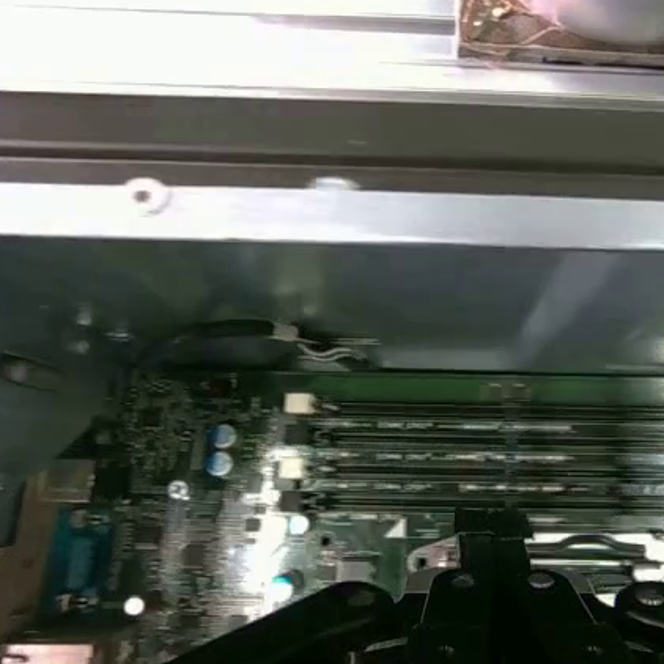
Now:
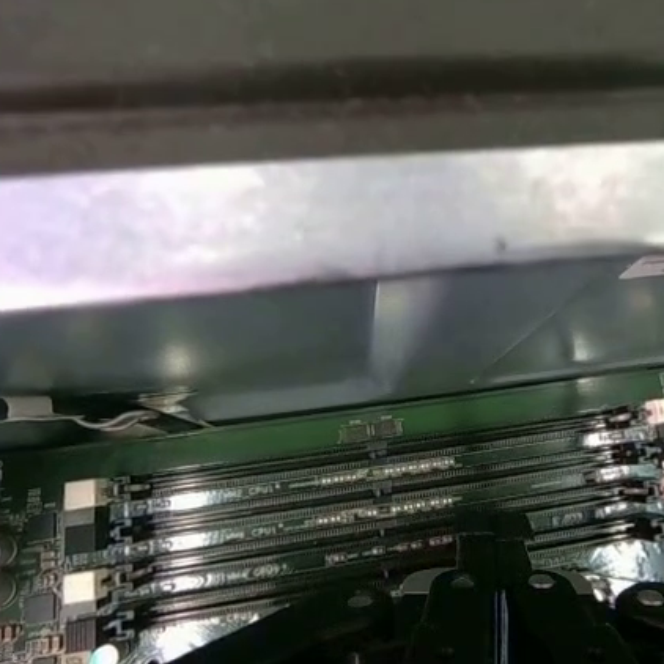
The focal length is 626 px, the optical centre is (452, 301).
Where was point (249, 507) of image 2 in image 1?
[408, 436]
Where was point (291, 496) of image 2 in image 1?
[440, 433]
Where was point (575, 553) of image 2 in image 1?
[661, 517]
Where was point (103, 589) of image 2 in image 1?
[306, 473]
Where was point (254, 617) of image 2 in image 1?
[403, 519]
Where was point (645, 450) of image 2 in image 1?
out of view
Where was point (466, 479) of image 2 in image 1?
[579, 442]
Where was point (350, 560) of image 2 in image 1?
[479, 491]
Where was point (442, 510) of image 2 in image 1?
[556, 464]
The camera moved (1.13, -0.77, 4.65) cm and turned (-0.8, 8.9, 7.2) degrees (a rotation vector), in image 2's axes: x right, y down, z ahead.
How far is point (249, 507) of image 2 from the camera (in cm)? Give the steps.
Same point in image 1: (408, 436)
Lens distortion: small
Corrected for the turn = (408, 436) rotated by (0.8, -8.9, -7.2) degrees = (326, 440)
Shift in x = 326 - 249 = 77 px
Pixels from centre = 326 - 452 = -126 px
Depth = (focal length * move right - pixels from centre * move ahead) / shift = (626 * 1.13 - (-126) * 4.65) / 77 = (707.38 - (-585.9)) / 77 = 1293.28 / 77 = 16.8 cm
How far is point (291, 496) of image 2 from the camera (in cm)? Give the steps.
Same point in image 1: (440, 433)
Lens distortion: small
Corrected for the turn = (440, 433) rotated by (0.8, -8.9, -7.2) degrees = (358, 432)
Shift in x = 358 - 291 = 67 px
Pixels from centre = 358 - 452 = -94 px
Depth = (focal length * move right - pixels from centre * move ahead) / shift = (626 * 1.13 - (-94) * 4.65) / 67 = (707.38 - (-437.1)) / 67 = 1144.48 / 67 = 17.1 cm
